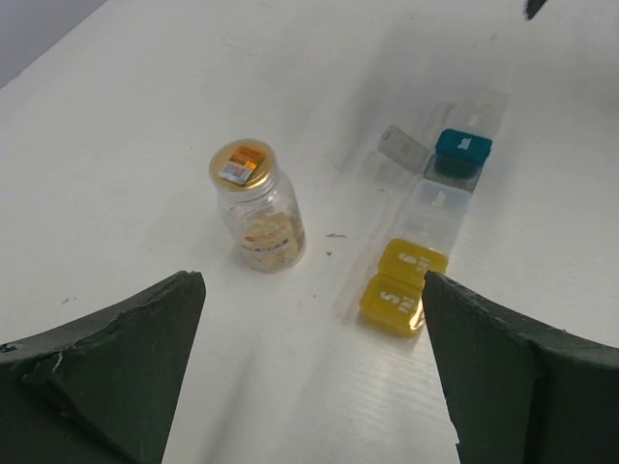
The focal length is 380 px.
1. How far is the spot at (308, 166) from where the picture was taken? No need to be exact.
Maybe 33cm.
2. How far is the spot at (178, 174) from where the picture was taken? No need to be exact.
Maybe 35cm.
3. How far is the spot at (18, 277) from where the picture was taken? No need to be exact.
Maybe 31cm.
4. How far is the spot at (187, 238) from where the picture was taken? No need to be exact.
Maybe 31cm.
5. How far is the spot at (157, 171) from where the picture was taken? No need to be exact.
Maybe 35cm.
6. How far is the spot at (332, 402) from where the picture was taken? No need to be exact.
Maybe 23cm.
